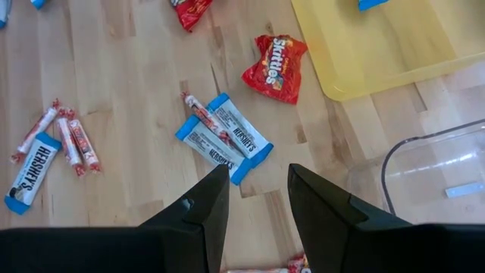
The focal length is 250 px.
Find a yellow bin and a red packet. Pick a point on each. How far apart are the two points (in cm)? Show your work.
Yellow bin: pixel (384, 48), depth ≈ 30.1 cm
Red packet: pixel (271, 76), depth ≈ 28.6 cm
Difference in the image plane ≈ 14.7 cm
Depth difference = 30.1 - 28.6 = 1.5 cm
Distance = √(difference in the image plane² + depth difference²) = √(14.7² + 1.5²) = 14.8 cm
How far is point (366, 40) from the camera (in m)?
0.304
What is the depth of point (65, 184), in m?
0.287
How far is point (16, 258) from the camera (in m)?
0.035
